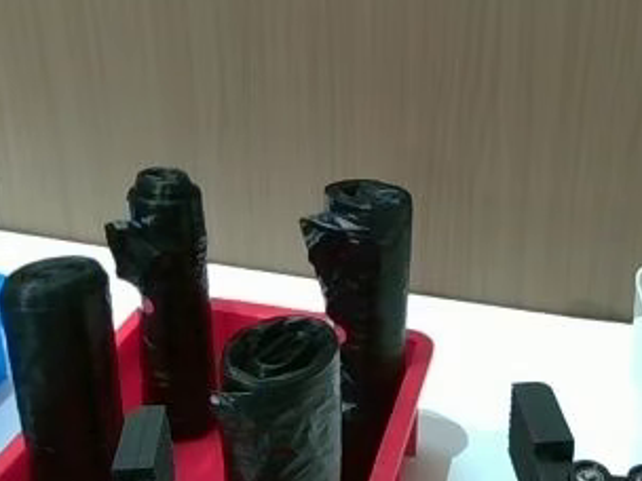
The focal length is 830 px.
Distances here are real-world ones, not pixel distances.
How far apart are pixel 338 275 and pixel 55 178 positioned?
39.3 centimetres

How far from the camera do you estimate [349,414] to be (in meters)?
0.451

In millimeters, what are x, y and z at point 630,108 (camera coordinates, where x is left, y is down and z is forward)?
(-207, -89, 549)

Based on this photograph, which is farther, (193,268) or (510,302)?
(510,302)

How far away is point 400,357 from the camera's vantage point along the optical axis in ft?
1.474

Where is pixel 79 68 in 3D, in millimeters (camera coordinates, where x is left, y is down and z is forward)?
(198, -141, 670)

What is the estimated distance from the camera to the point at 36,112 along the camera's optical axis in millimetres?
702

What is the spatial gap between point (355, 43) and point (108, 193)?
0.863 ft

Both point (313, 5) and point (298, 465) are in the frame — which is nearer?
point (298, 465)

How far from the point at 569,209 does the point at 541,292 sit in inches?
2.85

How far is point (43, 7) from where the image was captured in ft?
2.145

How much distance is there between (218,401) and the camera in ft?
0.964

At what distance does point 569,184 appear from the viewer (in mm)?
587

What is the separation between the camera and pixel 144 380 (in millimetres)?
491

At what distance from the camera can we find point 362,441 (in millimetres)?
455

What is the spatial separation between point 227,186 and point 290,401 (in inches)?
15.99

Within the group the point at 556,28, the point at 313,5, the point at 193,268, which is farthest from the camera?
the point at 313,5

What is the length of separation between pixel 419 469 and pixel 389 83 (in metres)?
0.266

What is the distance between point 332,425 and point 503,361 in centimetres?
30.0

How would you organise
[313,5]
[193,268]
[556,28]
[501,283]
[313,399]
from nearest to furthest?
1. [313,399]
2. [193,268]
3. [556,28]
4. [313,5]
5. [501,283]

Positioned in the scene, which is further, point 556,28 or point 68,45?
point 68,45

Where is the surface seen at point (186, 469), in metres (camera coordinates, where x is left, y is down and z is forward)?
(0.076, 0.129, 0.486)

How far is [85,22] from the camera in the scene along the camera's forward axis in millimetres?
648
